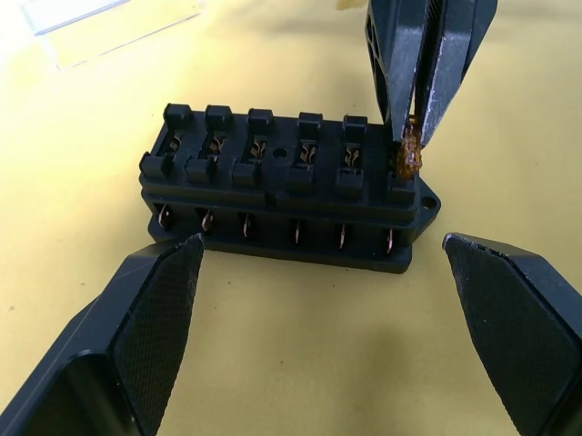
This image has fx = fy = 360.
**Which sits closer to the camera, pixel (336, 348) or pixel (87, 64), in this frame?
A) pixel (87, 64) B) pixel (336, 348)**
B

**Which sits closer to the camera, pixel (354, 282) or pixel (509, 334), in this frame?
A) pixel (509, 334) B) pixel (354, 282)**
A

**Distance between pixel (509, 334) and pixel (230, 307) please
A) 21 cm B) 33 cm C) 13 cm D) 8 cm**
D

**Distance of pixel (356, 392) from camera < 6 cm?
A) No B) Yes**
A

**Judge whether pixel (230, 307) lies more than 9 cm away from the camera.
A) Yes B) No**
A

